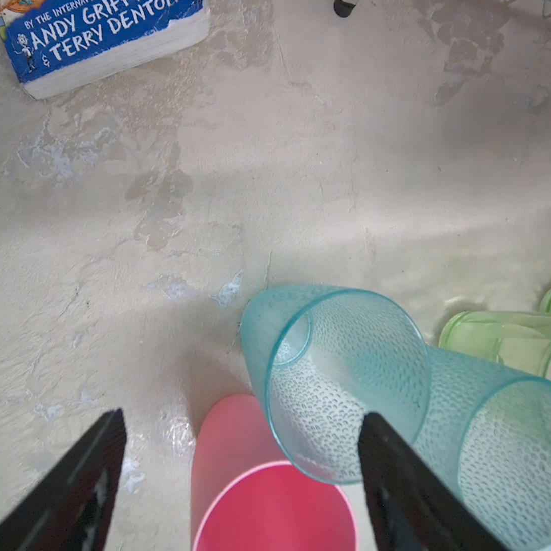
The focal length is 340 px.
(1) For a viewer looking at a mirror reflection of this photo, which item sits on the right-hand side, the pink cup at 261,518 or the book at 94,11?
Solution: the book
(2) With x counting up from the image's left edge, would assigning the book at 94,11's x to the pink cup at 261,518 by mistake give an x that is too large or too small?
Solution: too small
